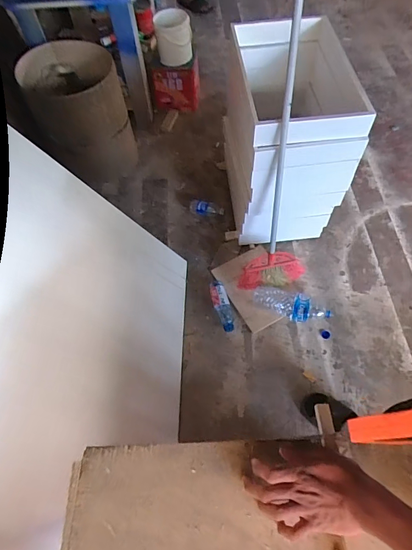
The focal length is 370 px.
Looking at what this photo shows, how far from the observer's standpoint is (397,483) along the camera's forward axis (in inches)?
20.45

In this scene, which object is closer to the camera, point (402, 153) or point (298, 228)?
point (298, 228)

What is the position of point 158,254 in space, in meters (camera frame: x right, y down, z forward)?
(-0.182, -0.079, 1.410)

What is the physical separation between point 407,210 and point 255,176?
886 millimetres

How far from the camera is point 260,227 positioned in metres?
1.49

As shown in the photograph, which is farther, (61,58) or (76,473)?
(61,58)

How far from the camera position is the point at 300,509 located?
1.541 feet

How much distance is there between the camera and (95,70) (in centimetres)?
164.2

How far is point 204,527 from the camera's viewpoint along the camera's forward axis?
19.61 inches

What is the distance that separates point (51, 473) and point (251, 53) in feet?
4.91

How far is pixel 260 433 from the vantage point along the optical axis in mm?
1268

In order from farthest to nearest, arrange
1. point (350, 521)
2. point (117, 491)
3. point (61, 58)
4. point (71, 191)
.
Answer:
point (61, 58) → point (71, 191) → point (117, 491) → point (350, 521)

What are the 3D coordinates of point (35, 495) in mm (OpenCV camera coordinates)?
(-380, 492, 824)

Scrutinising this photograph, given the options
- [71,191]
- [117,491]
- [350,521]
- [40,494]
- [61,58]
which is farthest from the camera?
[61,58]

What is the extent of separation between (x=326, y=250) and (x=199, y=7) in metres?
1.88

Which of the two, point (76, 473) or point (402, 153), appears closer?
point (76, 473)

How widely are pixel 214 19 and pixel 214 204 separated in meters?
1.40

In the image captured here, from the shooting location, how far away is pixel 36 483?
0.84 m

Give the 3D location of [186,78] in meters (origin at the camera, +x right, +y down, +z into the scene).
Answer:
(-0.100, -1.004, 1.888)

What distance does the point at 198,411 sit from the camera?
1313 mm

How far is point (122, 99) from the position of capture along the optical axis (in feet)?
5.30

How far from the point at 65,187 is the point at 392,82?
195.6 centimetres

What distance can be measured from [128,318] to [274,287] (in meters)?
0.58
